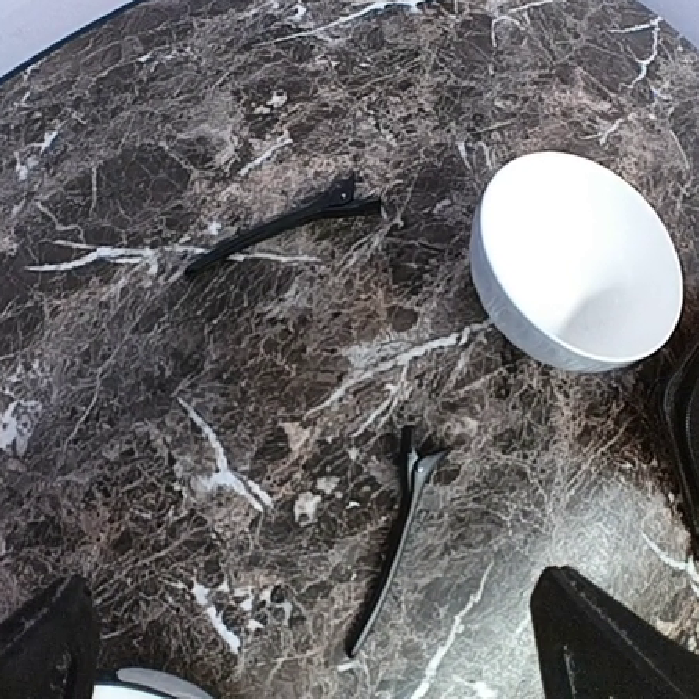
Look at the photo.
Q1. The bowl at (577,276) would fall on which page of a book spread, right or left, if the image is printed as-is? Format: JSON
A1. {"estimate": "right"}

Q2. In the picture, is moving to the bowl at (577,276) from the centre a move towards or away from the left edge? Format: JSON
A2. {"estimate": "away from"}

